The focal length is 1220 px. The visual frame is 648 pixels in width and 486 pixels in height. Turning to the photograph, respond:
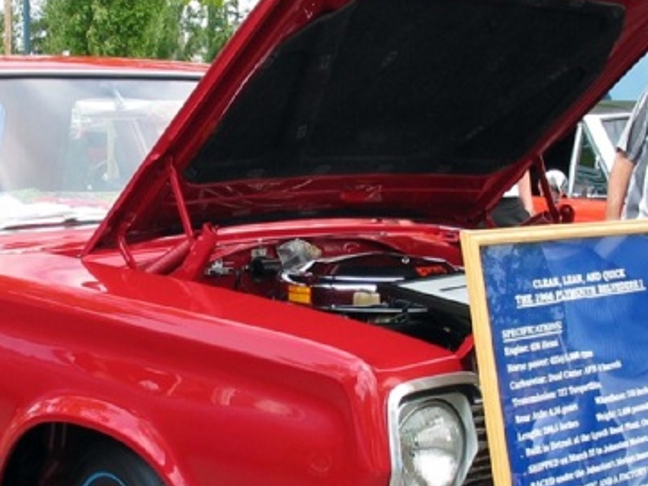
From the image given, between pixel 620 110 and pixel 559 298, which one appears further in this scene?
pixel 620 110

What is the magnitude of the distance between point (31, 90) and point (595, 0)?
65.8 inches

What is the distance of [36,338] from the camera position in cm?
284

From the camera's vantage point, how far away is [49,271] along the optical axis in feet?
9.75

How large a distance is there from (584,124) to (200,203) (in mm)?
4076

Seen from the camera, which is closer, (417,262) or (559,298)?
(559,298)

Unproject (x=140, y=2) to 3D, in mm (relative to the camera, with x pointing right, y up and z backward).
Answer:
(-3186, 4183, -21110)

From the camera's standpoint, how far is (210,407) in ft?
8.04

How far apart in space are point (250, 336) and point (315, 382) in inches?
8.0

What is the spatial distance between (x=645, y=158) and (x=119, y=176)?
2320mm

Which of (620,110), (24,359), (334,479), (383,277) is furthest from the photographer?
(620,110)

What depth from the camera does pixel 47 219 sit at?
3.45 metres

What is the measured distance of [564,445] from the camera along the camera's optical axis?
2328mm

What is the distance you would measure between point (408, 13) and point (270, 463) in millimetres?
1315

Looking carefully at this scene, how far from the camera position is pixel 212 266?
3378 mm

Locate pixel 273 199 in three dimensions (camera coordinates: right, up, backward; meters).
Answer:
(-0.15, 0.12, -3.54)

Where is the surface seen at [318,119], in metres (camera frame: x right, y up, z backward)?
(-0.02, 0.34, -3.32)

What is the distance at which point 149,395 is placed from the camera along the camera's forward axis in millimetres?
2577

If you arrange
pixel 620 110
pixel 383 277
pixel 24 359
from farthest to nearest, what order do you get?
pixel 620 110, pixel 383 277, pixel 24 359

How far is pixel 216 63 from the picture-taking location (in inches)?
111

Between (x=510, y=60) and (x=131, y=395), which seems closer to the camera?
(x=131, y=395)

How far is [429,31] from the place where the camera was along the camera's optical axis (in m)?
3.25

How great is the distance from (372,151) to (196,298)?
3.59 ft
